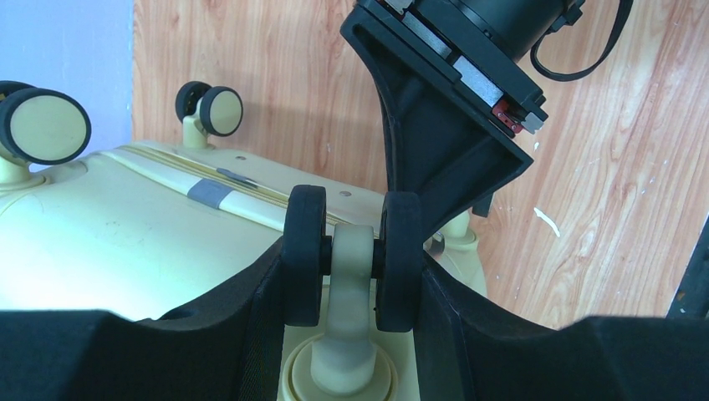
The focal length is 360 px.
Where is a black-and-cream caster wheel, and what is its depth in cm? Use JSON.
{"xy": [402, 229], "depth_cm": 11.6}
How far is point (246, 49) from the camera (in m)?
0.446
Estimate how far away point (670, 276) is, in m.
0.303
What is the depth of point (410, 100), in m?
0.153
